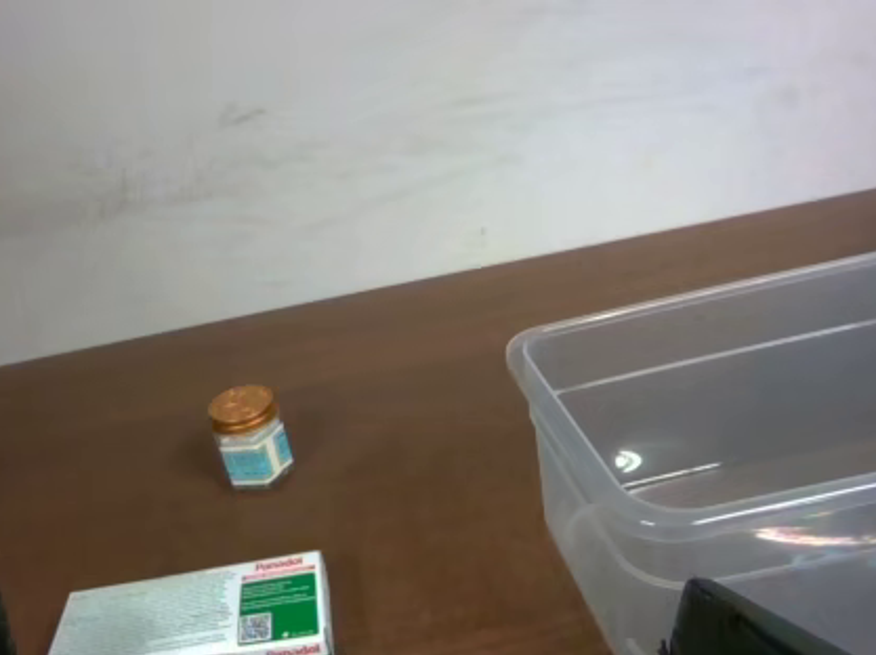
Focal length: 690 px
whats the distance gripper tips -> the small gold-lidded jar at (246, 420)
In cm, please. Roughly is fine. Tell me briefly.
Around 30 centimeters to the small gold-lidded jar at (246, 420).
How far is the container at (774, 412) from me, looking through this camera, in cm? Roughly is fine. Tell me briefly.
About 32 centimeters.
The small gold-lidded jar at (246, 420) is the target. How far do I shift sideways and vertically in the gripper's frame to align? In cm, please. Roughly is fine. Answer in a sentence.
It's 6 centimeters to the left and 12 centimeters down in the gripper's frame.
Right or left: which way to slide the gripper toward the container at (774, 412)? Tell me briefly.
Right, that's it.
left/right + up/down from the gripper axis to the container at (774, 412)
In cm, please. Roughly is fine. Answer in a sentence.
The gripper should go 20 centimeters to the right and 8 centimeters down.
